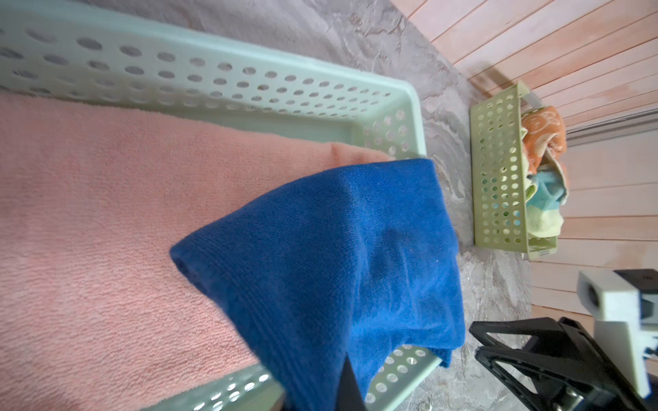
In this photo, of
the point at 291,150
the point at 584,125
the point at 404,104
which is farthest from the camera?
the point at 584,125

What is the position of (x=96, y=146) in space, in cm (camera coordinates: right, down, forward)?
(-13.0, -3.5, 13.2)

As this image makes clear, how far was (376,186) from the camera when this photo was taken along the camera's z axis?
17.1 cm

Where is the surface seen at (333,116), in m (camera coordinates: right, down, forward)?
(0.012, -0.095, 0.248)

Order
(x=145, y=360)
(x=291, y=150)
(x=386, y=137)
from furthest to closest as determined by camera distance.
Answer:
(x=386, y=137)
(x=291, y=150)
(x=145, y=360)

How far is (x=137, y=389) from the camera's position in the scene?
144 mm

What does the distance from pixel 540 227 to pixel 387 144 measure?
47.1 cm

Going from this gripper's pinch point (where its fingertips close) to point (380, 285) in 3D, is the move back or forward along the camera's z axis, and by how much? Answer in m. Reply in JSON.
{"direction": "forward", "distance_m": 0.051}

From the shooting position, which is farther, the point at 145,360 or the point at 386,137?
the point at 386,137

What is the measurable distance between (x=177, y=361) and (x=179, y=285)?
48mm

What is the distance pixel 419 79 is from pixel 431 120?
0.064 meters

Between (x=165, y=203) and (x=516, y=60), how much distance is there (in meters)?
0.612

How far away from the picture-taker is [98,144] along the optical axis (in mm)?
133

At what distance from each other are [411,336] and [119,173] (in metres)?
0.231

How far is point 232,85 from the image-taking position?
0.510 ft

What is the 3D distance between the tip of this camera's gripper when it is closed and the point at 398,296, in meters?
0.078

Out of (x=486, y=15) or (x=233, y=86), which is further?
(x=486, y=15)

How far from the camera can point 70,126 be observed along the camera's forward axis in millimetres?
126

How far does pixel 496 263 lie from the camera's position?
0.517 m

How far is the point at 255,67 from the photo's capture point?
14.2 cm

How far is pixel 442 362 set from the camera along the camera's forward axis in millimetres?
236

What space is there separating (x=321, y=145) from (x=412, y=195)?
0.096 metres

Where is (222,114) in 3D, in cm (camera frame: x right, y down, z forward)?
(-8.3, -7.4, 19.1)

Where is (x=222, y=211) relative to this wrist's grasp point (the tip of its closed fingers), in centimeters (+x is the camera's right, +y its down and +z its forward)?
(-7.3, -5.1, 7.6)

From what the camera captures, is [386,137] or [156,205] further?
[386,137]

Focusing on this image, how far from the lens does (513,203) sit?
1.309 feet

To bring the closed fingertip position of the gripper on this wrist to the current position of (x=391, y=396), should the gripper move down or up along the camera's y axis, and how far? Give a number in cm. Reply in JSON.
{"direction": "down", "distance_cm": 9.3}
